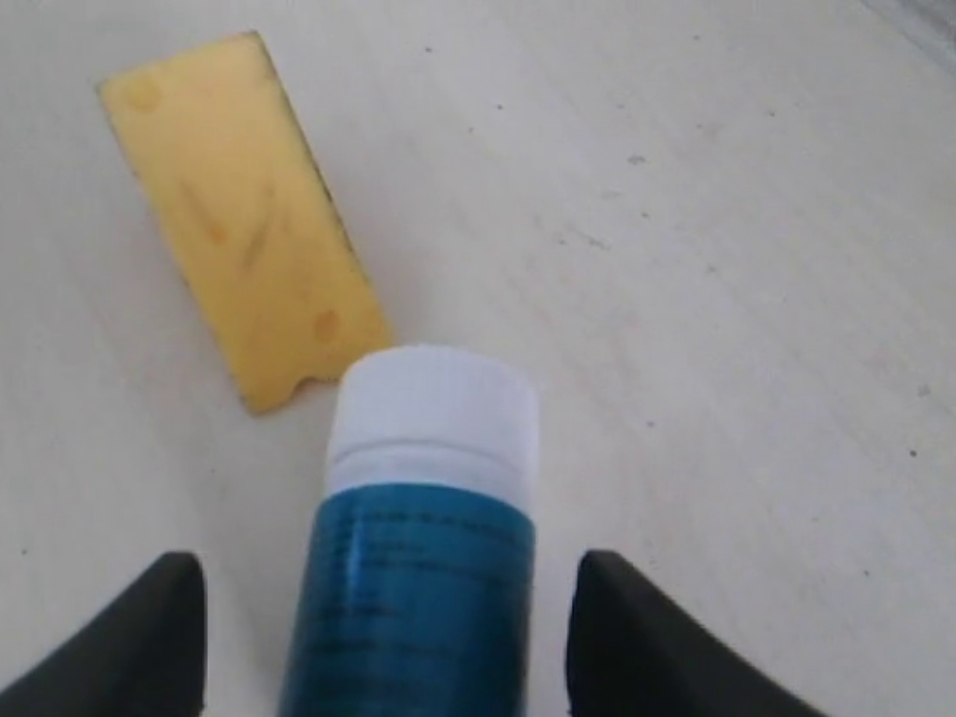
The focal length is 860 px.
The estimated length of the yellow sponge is 7 cm.
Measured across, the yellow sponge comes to 3 cm.
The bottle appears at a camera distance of 11 cm.
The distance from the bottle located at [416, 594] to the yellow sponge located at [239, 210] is 9 cm.
